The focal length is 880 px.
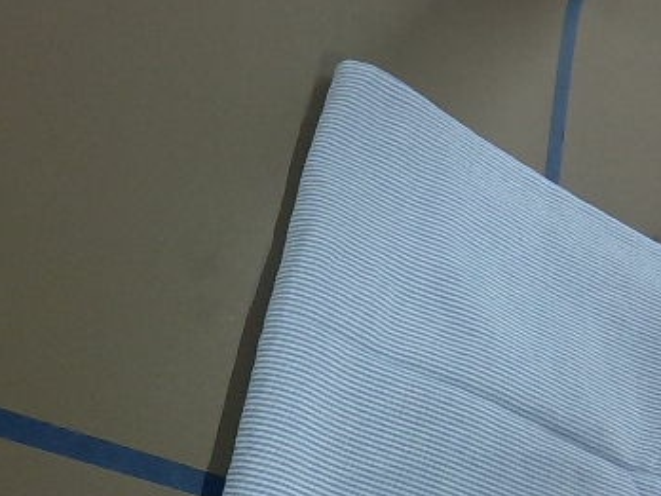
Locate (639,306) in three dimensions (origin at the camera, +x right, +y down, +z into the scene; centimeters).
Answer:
(16.3, 3.2, 47.9)

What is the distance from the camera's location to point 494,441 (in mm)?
405

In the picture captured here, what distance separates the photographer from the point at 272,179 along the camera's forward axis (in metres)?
0.395

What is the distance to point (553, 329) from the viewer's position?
17.58 inches

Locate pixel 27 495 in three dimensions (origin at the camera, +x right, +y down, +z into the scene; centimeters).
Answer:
(-10.7, 8.7, 30.1)

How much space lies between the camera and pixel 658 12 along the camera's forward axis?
575 mm

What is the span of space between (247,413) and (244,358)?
0.080 feet

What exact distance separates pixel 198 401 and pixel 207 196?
88 mm

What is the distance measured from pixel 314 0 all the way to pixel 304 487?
0.763ft

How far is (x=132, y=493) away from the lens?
32.0cm

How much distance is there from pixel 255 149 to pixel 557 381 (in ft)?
0.605

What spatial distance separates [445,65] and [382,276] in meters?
0.129

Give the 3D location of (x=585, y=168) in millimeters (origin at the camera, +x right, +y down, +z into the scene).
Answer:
(140, -43, 501)

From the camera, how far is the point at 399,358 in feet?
1.300

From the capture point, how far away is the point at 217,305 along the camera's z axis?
0.363m

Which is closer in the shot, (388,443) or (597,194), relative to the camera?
(388,443)

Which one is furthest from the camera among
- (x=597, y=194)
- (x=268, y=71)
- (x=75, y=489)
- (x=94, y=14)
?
(x=597, y=194)

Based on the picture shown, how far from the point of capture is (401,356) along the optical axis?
397 millimetres

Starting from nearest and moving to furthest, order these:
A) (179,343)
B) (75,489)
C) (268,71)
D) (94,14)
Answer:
(75,489) < (179,343) < (94,14) < (268,71)

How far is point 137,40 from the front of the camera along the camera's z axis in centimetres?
38.2

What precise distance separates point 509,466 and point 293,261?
0.139m

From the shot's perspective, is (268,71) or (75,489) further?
(268,71)

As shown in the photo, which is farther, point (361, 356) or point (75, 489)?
point (361, 356)
